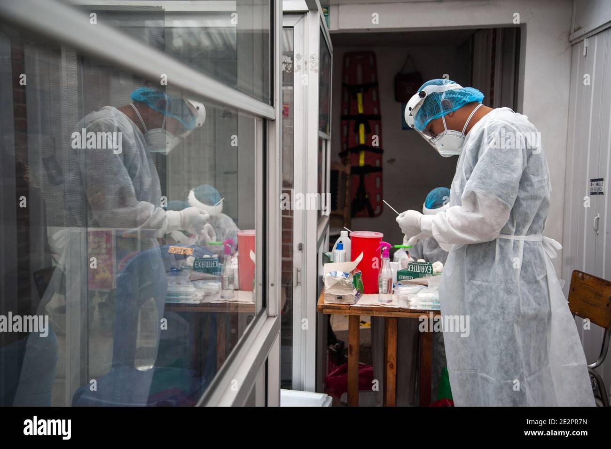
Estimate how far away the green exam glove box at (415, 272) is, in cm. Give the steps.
Endpoints: (396, 273), (432, 266)
Real size ≈ 21.0 cm
Apparent size = √((432 - 396)² + (273 - 266)²) = 37 px
Focal length ≈ 470 px
Distance from the camera = focal length · real size / apparent size = 470 · 21.0 / 37 = 266.8 cm
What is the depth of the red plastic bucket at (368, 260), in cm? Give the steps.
Endpoints: (366, 231), (366, 294)
Real size ≈ 35.3 cm
Apparent size = 294 - 231 = 63 px
Distance from the camera = focal length · real size / apparent size = 470 · 35.3 / 63 = 263.3 cm
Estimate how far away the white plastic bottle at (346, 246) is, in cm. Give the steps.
Endpoints: (344, 230), (344, 260)
Real size ≈ 18.9 cm
Apparent size = 260 - 230 = 30 px
Distance from the camera = focal length · real size / apparent size = 470 · 18.9 / 30 = 296.1 cm
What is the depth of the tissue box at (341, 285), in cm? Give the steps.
Endpoints: (324, 287), (363, 287)
Real size ≈ 20.1 cm
Apparent size = 363 - 324 = 39 px
Distance from the camera = focal length · real size / apparent size = 470 · 20.1 / 39 = 242.2 cm
